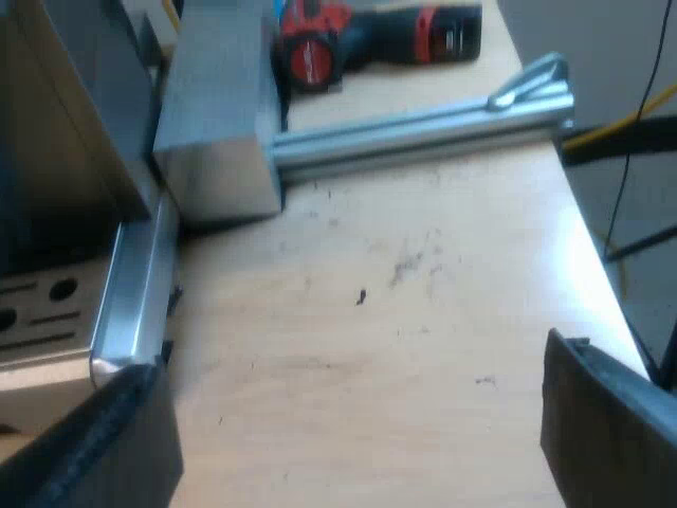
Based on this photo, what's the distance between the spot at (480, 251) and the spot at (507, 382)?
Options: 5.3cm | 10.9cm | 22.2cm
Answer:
10.9cm
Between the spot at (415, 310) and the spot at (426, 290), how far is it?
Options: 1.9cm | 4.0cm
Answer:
1.9cm
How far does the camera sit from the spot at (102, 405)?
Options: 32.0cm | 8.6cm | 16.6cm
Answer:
8.6cm
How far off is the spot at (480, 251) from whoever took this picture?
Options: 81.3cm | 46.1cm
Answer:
46.1cm
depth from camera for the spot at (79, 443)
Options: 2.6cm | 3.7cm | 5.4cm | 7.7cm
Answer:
7.7cm
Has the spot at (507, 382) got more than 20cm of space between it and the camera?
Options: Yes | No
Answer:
Yes
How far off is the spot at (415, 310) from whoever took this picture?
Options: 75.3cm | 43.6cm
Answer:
43.6cm
